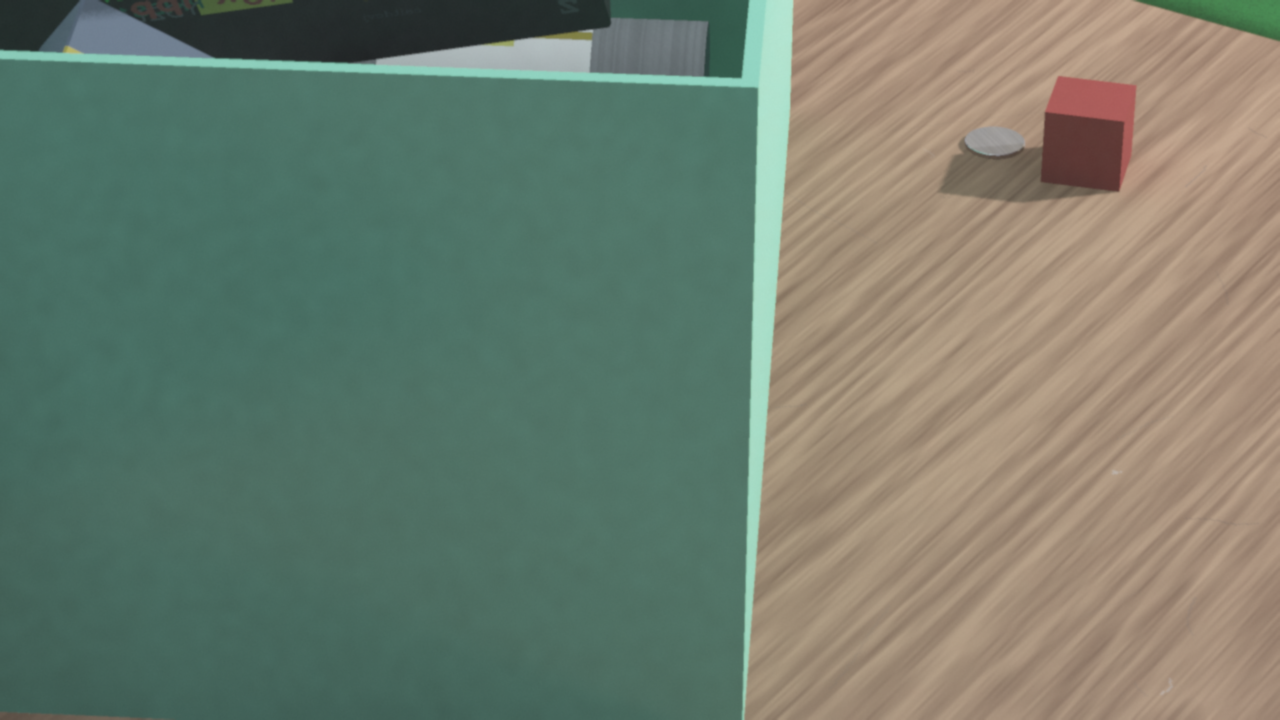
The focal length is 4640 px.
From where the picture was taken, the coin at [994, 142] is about 5.6 ft away.
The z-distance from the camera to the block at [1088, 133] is 5.4 ft.
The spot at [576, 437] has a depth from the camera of 4.3 ft.
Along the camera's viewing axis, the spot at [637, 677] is 4.5 ft out.
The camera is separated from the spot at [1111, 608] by 4.7 ft.
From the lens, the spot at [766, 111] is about 4.5 ft away.
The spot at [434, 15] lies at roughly 4.9 ft from the camera.
